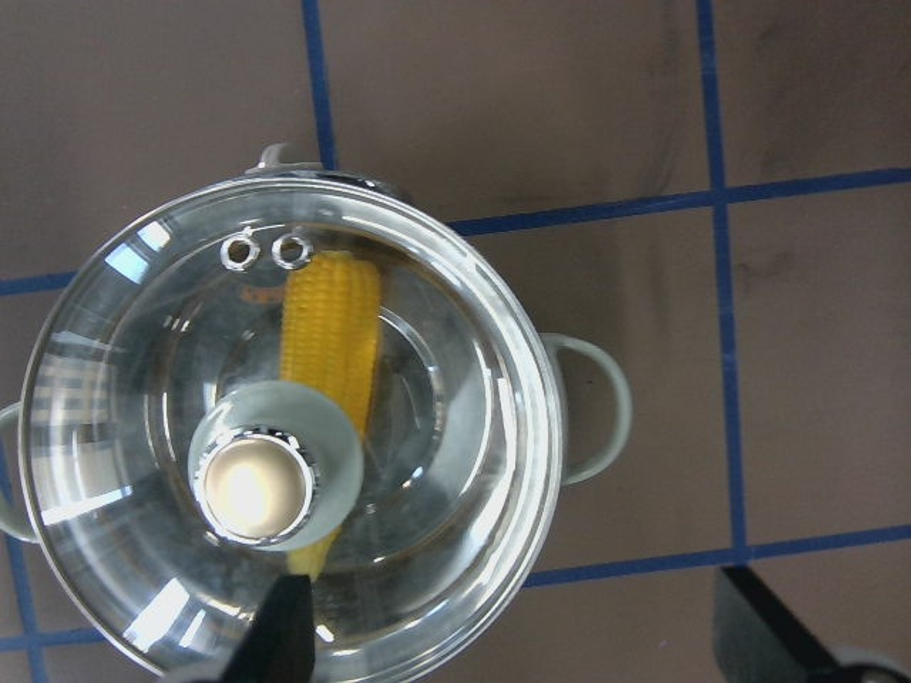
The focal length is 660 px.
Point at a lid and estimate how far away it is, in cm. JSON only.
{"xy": [150, 433], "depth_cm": 32.9}
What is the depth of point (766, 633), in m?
0.119
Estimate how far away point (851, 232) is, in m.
0.422
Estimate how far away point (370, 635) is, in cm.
32.1
